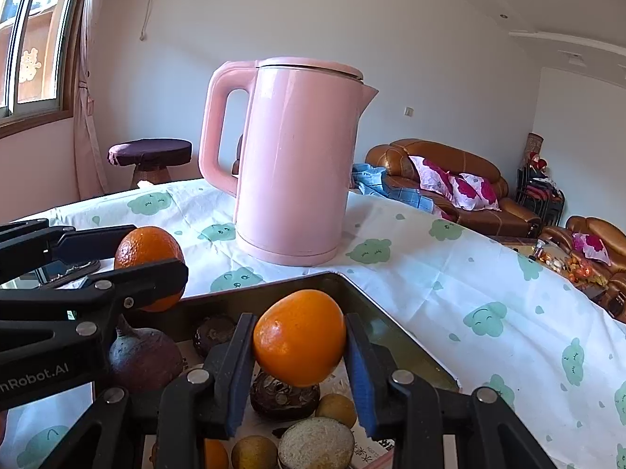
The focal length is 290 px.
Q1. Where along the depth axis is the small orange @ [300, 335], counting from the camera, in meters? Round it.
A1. 0.10 m

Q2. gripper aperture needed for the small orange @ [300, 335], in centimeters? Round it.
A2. 4 cm

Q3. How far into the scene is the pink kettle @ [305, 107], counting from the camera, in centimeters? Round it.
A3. 26 cm

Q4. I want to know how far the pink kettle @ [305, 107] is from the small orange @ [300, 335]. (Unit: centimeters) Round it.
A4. 24 cm

